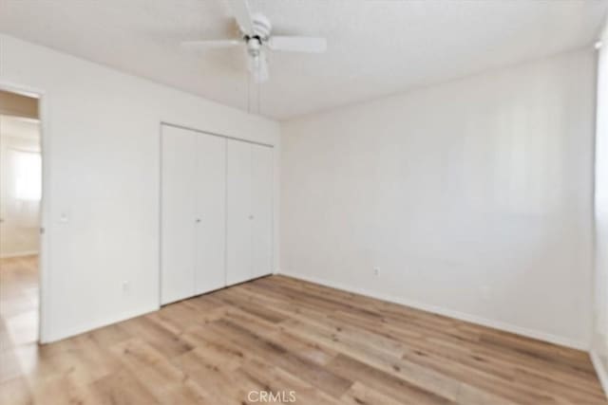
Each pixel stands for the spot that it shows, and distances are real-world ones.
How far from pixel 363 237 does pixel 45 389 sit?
335cm

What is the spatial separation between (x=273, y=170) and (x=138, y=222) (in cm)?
228

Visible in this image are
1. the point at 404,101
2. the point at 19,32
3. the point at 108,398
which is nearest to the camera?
the point at 108,398

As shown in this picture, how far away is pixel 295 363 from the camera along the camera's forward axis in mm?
2188

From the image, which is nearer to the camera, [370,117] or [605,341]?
[605,341]

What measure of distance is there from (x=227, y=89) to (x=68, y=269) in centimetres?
255

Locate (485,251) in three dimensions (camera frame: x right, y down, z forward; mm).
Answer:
(1895, 514, 2891)

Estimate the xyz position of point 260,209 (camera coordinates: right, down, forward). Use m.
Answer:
(-0.72, 0.11, 4.62)

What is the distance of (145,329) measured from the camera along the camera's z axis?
9.03 ft

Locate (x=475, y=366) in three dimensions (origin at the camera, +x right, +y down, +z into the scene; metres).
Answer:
(1.34, 1.29, 2.17)

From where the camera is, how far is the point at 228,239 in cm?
412

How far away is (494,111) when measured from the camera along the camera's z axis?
2844mm

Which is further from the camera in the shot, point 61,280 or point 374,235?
point 374,235

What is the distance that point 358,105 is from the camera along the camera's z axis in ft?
12.7

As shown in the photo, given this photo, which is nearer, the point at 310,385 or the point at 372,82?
the point at 310,385

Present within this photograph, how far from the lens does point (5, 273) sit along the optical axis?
4.66 m

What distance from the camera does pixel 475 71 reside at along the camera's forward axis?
2873mm

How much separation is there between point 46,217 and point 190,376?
195 cm

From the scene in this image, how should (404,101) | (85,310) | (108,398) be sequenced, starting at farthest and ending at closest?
(404,101) > (85,310) > (108,398)

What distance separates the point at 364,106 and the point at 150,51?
2.57m

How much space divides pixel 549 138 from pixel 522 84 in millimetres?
589

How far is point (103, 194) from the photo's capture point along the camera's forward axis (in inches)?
113

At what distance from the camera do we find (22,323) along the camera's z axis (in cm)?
283
